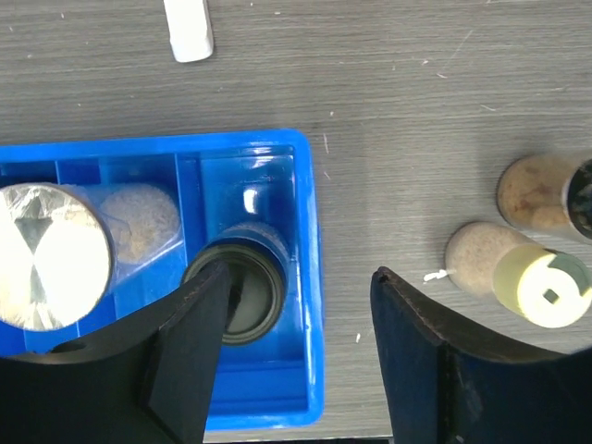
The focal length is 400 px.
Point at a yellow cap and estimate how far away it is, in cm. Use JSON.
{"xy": [542, 282], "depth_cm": 24.1}
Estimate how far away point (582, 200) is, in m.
0.243
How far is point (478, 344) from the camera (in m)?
0.076
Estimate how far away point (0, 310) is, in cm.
18.4
